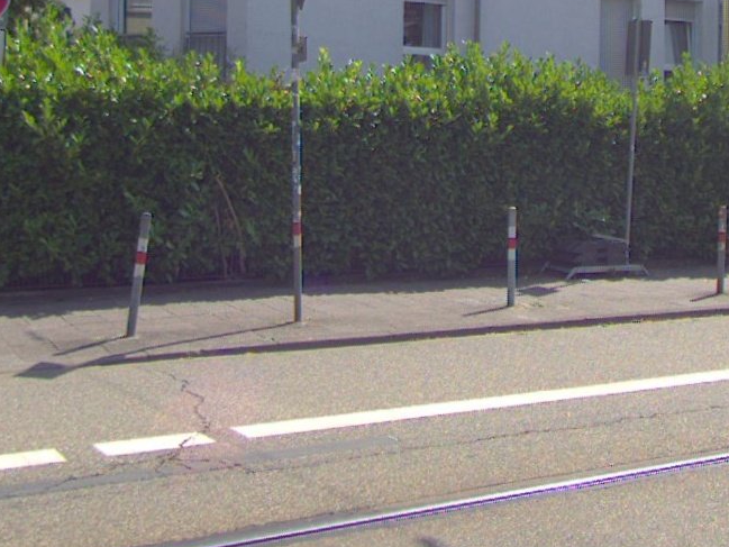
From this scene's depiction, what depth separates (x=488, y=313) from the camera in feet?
31.7

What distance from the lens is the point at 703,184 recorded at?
46.1 feet

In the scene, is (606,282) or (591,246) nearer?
(606,282)

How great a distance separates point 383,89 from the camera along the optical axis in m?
11.8

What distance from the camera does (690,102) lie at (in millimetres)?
13929

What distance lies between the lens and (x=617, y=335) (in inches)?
352

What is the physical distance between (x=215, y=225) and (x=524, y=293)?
10.1 ft

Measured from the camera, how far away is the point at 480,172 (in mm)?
12403

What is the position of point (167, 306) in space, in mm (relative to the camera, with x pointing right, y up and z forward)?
(-1664, -249, 9565)

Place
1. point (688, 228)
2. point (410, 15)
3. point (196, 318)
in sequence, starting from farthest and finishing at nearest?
point (410, 15) > point (688, 228) > point (196, 318)

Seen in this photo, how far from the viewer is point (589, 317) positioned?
9.88m

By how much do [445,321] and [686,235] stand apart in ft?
18.6

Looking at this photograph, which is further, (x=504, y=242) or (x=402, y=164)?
(x=402, y=164)

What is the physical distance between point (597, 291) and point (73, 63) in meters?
5.58

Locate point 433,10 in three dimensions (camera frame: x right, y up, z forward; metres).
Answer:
(1.20, 4.41, 19.00)

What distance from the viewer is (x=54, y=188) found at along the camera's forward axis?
33.4ft

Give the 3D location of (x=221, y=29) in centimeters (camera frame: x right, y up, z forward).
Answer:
(-224, 368, 1712)

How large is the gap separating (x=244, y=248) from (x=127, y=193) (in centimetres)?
140

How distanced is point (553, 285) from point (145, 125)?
4.35 metres

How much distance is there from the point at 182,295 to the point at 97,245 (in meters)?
0.97

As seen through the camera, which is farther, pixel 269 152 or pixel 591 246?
pixel 591 246

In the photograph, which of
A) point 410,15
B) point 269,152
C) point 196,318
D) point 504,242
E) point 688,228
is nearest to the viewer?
point 196,318

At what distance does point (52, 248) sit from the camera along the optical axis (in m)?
10.1
